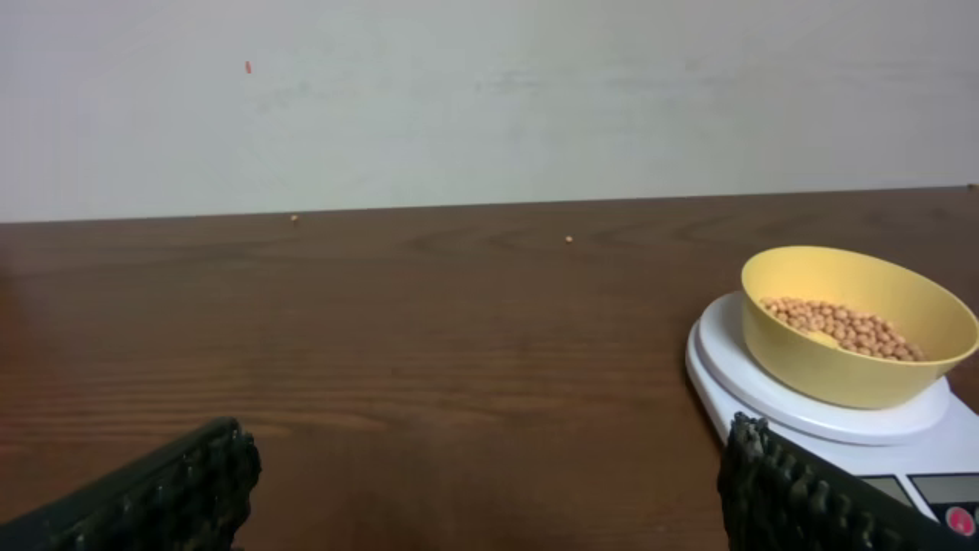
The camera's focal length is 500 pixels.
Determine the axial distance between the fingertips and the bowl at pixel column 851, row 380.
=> Roughly 5.4 in
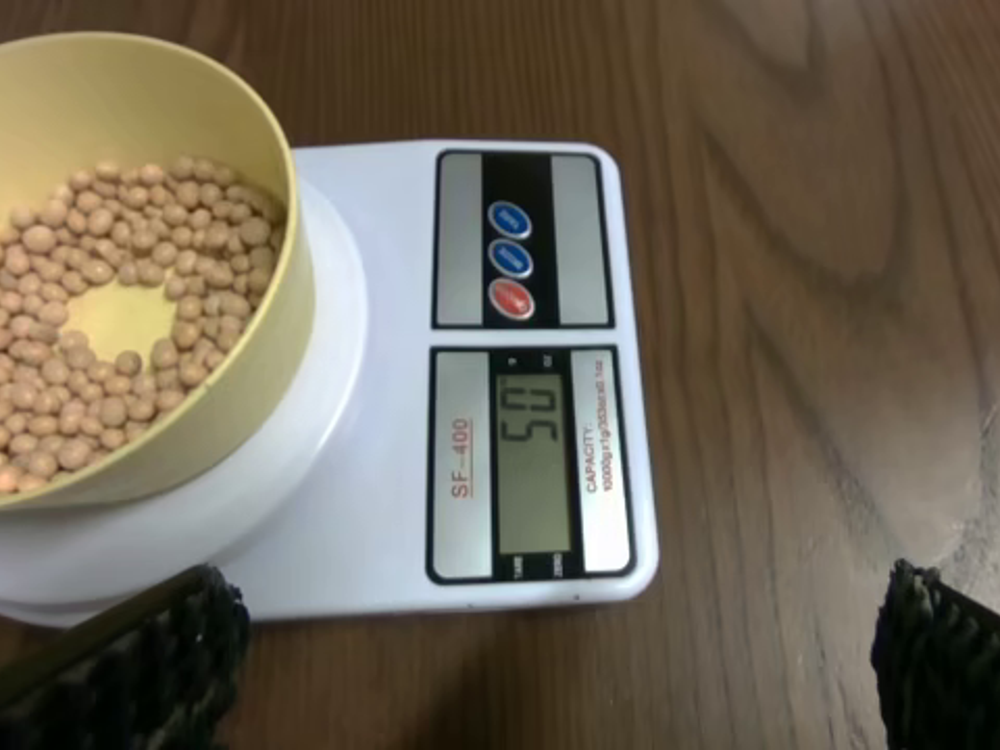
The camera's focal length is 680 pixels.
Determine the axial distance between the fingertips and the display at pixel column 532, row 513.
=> Roughly 3.1 in
